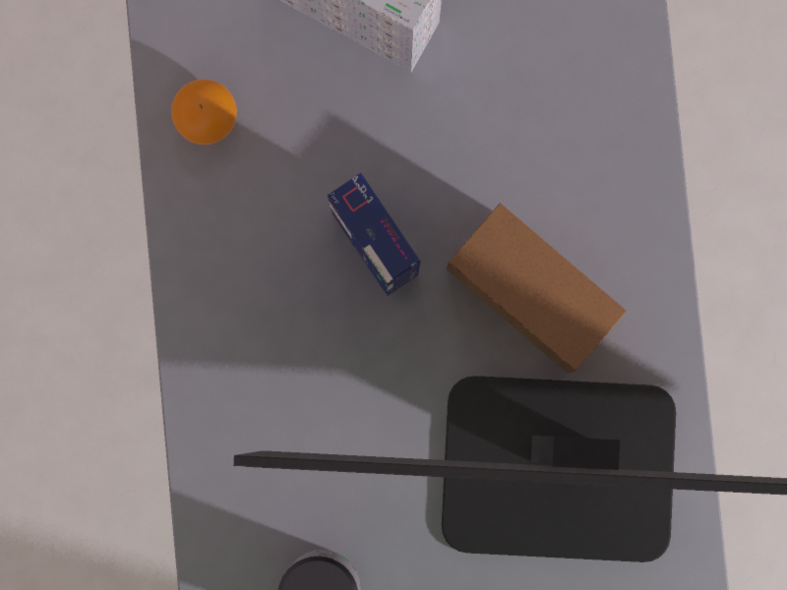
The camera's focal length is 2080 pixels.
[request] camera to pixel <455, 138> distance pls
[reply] 2.02 m or so.
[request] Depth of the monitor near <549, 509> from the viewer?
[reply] 1.99 m, roughly.
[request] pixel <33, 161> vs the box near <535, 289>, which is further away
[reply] It would be pixel <33, 161>.
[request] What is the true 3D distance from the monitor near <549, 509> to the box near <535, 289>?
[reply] Around 0.22 m.
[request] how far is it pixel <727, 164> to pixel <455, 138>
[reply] My estimate is 1.02 m.
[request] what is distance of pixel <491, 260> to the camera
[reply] Depth: 1.93 m.
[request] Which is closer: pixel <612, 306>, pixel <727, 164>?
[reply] Pixel <612, 306> is closer to the camera.
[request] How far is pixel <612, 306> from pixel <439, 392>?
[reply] Estimated: 0.20 m.
